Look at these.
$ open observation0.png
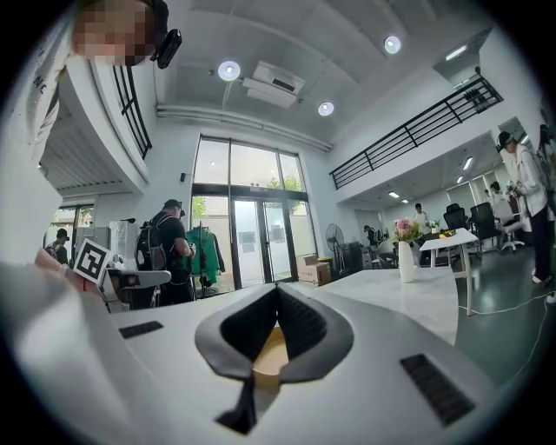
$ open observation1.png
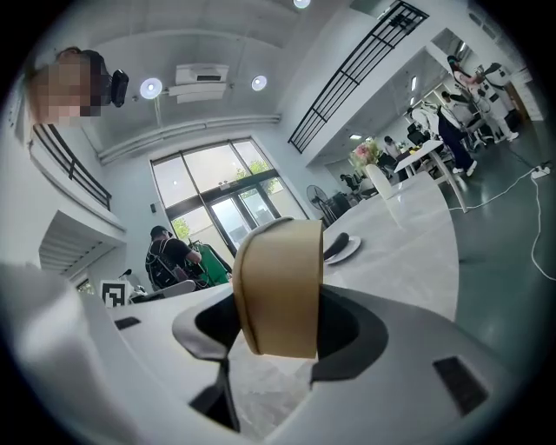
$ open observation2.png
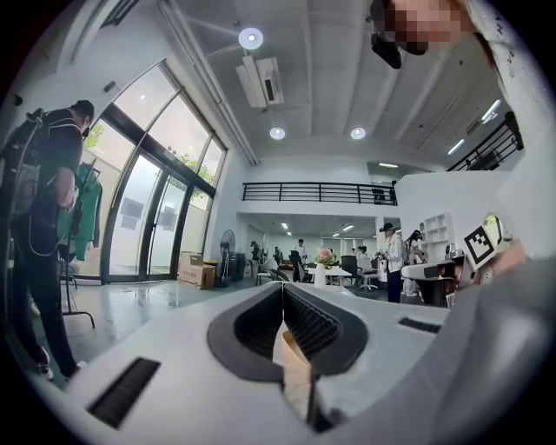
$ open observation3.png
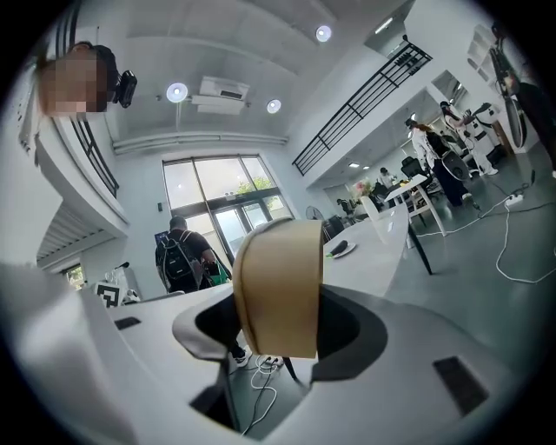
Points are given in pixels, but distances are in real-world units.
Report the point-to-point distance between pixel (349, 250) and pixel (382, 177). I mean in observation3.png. Approximately 3.94 m
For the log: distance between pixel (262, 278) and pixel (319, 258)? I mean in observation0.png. Approximately 1.72 m
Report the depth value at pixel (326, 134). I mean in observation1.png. Approximately 3.38 m
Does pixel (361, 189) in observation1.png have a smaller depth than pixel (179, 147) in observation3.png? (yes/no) Yes
